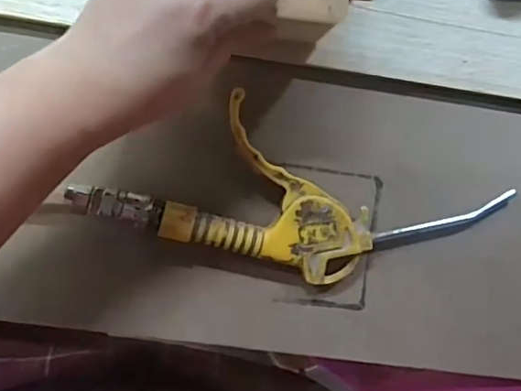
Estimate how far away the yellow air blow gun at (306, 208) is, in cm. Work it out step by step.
Edge pixels: (64, 199), (514, 191)
Real span ≈ 27.1 cm
Span in pixels = √((514 − 64)² + (199 − 191)²) = 450 px
Focal length ≈ 520 px
Depth = focal length × real span / span in pixels = 520 × 27.1 / 450 = 31.3 cm
